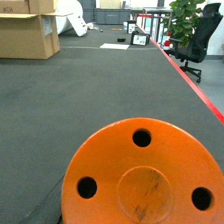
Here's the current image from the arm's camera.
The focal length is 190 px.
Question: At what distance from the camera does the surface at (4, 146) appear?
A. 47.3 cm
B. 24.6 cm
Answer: A.

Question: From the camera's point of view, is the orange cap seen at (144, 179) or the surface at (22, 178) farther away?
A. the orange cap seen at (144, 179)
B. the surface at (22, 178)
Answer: B.

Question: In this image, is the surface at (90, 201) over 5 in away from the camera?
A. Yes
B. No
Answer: B.

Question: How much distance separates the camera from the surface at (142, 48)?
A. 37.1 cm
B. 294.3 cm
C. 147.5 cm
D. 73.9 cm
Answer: C.

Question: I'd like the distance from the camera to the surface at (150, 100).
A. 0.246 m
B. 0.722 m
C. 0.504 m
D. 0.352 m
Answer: B.

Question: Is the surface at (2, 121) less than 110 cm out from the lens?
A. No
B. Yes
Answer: B.

